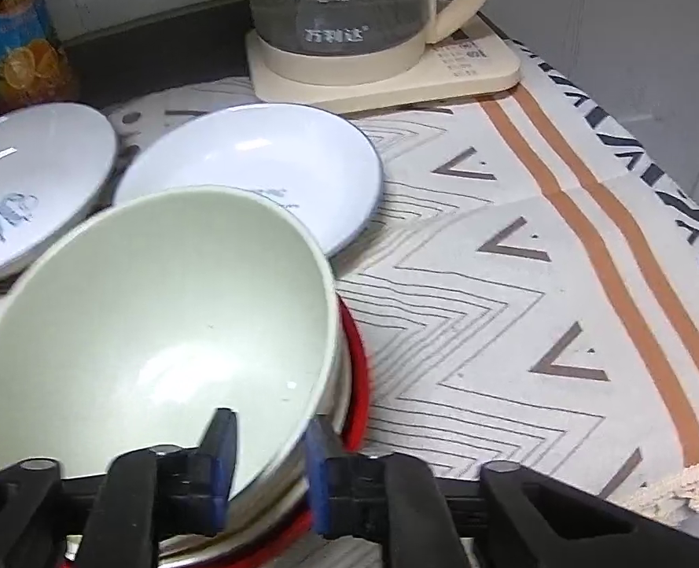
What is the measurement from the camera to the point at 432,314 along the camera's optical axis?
0.334 meters

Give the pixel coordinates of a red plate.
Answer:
[361,385]

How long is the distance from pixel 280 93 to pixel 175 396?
293 mm

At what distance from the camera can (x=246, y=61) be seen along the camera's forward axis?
1.703ft

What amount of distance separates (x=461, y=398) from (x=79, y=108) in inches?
14.93

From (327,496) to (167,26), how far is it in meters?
0.553

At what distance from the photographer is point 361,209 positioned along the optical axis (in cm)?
35.9

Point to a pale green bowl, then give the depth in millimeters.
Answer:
(154,340), 238 millimeters

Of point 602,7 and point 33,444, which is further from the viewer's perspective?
point 602,7

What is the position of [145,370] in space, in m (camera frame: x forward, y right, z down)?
(0.238, -0.087, 0.037)

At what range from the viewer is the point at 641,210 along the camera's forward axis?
37.0cm

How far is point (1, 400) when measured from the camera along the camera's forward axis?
7.44 inches

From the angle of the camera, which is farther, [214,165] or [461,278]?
[214,165]

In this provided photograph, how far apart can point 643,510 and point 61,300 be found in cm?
30.2

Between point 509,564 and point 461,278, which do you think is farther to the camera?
point 461,278

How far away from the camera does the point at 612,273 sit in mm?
345

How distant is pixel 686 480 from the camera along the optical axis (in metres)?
0.271

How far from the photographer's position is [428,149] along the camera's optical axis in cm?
43.0

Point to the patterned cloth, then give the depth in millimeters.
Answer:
(571, 253), 353 millimeters

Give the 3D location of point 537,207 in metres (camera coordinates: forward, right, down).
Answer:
(0.382, 0.129, -0.051)
